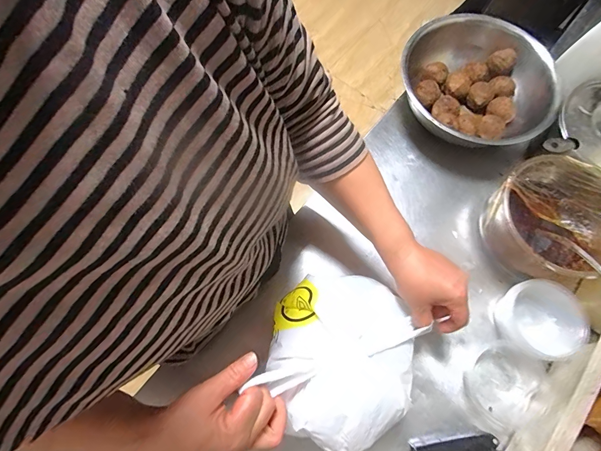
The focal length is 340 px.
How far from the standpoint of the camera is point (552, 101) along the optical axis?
555mm

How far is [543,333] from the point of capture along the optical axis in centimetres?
49.3

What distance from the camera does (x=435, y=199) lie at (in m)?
0.573

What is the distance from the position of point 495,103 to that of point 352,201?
15.77 inches

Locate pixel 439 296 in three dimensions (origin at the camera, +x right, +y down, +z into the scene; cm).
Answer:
(15.7, 7.9, 38.2)

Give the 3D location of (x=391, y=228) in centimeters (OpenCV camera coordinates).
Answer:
(10.4, 0.3, 38.4)

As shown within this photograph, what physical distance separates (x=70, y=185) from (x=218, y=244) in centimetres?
10.3

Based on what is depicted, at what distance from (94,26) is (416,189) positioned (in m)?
0.523

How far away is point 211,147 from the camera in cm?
21.0

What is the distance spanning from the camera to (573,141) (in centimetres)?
50.7

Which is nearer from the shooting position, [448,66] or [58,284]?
[58,284]

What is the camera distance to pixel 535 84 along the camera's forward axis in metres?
0.585

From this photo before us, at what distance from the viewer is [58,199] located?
0.161 m

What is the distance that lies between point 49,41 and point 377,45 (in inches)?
76.93

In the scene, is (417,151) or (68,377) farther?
(417,151)

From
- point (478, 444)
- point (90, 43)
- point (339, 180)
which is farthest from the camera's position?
point (478, 444)

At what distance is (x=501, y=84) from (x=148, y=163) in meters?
0.658

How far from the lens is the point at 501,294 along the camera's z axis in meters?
0.517

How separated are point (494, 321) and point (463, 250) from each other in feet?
0.381

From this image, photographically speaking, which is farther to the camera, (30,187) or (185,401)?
(185,401)

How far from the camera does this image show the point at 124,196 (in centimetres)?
18.2

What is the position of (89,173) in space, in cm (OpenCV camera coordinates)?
(-10.4, -2.6, 16.5)

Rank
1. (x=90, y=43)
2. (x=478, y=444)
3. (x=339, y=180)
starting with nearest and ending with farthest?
(x=90, y=43) → (x=339, y=180) → (x=478, y=444)
